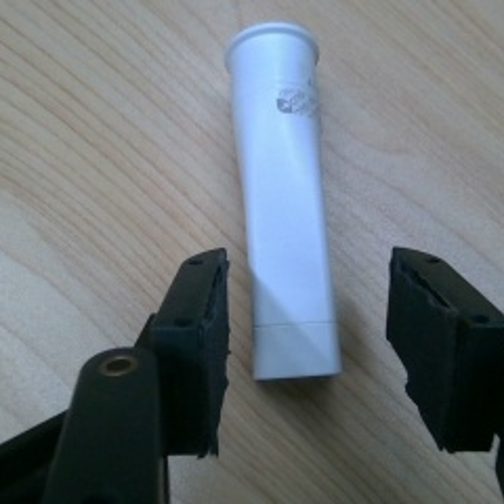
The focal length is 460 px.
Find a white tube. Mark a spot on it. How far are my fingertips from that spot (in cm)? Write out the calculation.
Where the fingertips would meet: pixel (306, 278), depth ≈ 11.2 cm
White tube: pixel (271, 51), depth ≈ 11.5 cm
Ahead = object depth - fingertip depth = 11.5 - 11.2 = 0.3 cm
Right of the fingertips ≈ -0.8 cm
Down from the fingertips ≈ -5.7 cm
Distance = √(ahead² + right² + down²) = √(0.3² + (-0.8)² + (-5.7)²) = 5.8 cm
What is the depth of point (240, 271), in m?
0.13
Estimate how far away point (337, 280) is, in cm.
12.5
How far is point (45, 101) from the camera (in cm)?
14.0
